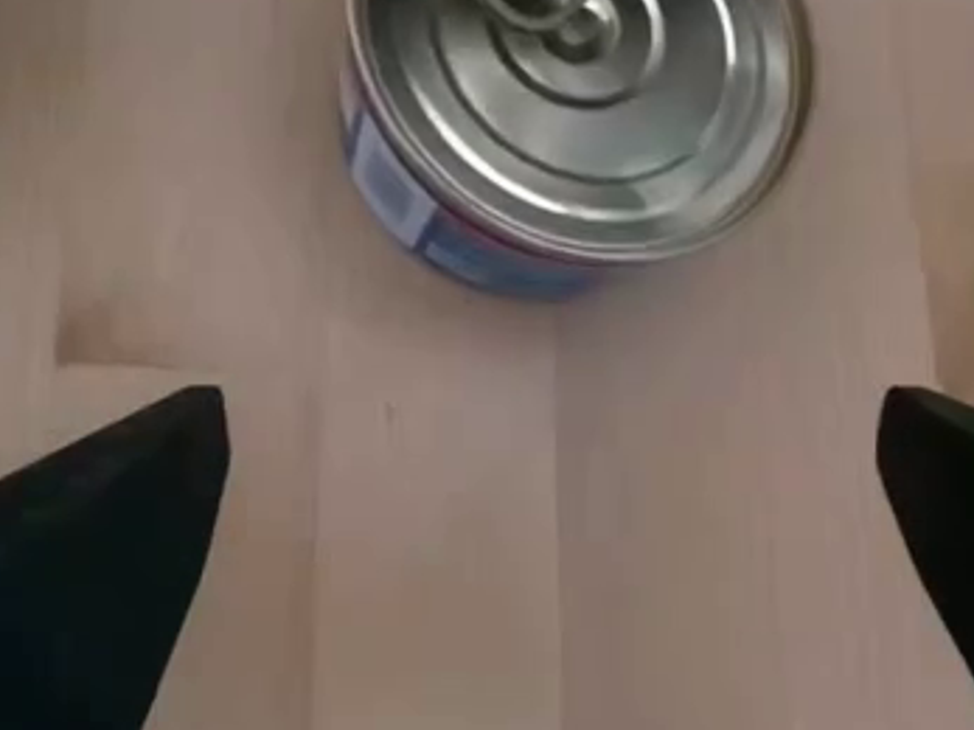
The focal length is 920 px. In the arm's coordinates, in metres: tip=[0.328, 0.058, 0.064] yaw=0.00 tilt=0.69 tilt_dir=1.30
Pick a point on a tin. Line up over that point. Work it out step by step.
Tin: at (574, 82)
Spot straight below the gripper: (442, 488)
Error right in the picture: about 0.014 m
Error up in the picture: about 0.066 m
Picture right, in the arm's axes = (cos(yaw), sin(yaw)) = (cos(0.00), sin(0.00)) = (1.000, 0.000)
Picture up, in the arm's axes = (-sin(yaw), cos(yaw)) = (0.000, 1.000)
Move = error right * picture right + error up * picture up = 0.014 * (1.000, 0.000) + 0.066 * (0.000, 1.000) = (0.014, 0.066) m
Target = tip + move = (0.328, 0.058) + (0.014, 0.066) = (0.342, 0.124) m
Distance to move = sqrt(0.014^2 + 0.066^2) = 0.067 m
Lined up to begin with (within 0.02 m)? 0.067 >= 0.02, so no
